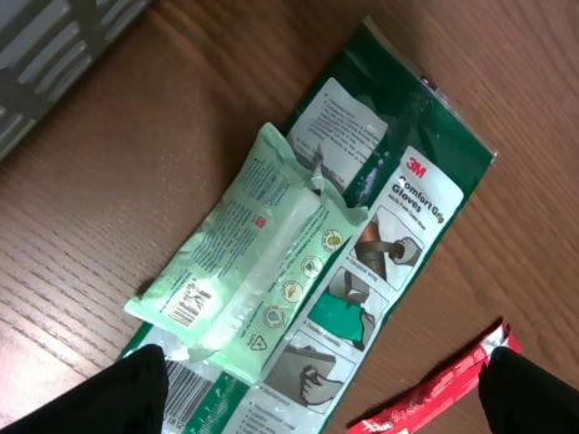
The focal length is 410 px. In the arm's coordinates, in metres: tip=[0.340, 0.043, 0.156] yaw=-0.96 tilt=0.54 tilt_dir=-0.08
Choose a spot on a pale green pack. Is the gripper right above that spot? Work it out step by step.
Pale green pack: at (223, 298)
Going straight down, the gripper lands at: (232, 277)
Offset right in the image: about -0.004 m
Offset up in the image: about -0.012 m
Image right, in the arm's axes = (cos(yaw), sin(yaw)) = (cos(-0.96), sin(-0.96)) = (0.574, -0.819)
Image up, in the arm's axes = (-sin(yaw), cos(yaw)) = (0.819, 0.574)
Move = offset right * image right + offset up * image up = -0.004 * (0.574, -0.819) + (-0.012) * (0.819, 0.574) = (-0.012, -0.004) m
New position = tip + move = (0.340, 0.043) + (-0.012, -0.004) = (0.328, 0.039) m
Length of the move = sqrt((-0.012)^2 + (-0.004)^2) = 0.013 m
Lined up (within 0.02 m)? 0.013 < 0.02, so yes
